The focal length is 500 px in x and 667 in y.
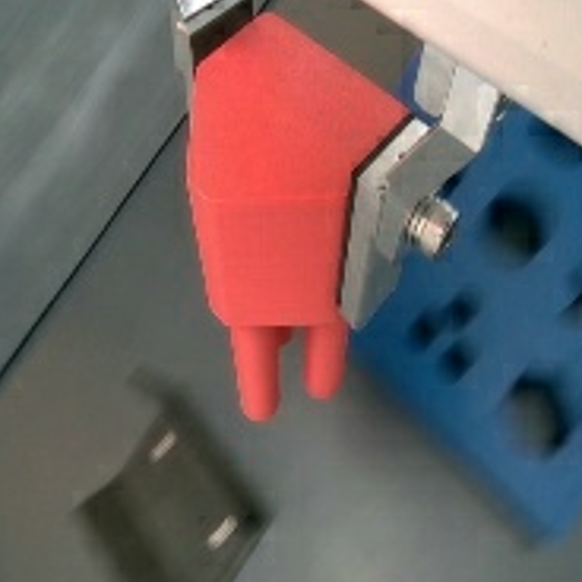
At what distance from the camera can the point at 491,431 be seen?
0.323 m

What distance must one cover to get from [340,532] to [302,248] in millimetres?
295

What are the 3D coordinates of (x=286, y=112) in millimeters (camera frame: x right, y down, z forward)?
(-1, -33, 121)

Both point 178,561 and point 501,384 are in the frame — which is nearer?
point 501,384

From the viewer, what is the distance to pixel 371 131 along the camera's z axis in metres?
0.118

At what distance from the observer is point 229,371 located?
0.426 m

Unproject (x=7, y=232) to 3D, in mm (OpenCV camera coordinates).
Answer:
(-269, -42, 456)

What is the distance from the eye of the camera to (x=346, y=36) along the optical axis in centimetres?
48.1

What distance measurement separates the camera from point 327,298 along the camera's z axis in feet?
0.443

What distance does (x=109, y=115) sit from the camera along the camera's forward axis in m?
0.471

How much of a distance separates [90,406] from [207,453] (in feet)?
0.465

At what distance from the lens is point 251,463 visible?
15.85 inches

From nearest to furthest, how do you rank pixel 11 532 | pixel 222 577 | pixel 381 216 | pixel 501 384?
pixel 381 216 < pixel 501 384 < pixel 222 577 < pixel 11 532

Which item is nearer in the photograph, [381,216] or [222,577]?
[381,216]

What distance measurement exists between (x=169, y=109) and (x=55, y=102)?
0.347ft

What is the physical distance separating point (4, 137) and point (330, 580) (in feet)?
1.334

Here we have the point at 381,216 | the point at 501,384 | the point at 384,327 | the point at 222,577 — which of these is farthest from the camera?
the point at 222,577

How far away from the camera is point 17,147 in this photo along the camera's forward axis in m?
0.448

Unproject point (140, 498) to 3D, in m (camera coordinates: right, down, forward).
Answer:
(-0.128, 0.132, 0.408)

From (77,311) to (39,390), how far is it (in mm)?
68

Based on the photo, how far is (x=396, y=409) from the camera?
387mm

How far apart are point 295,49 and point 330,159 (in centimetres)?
3.8

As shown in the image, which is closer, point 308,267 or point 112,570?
point 308,267
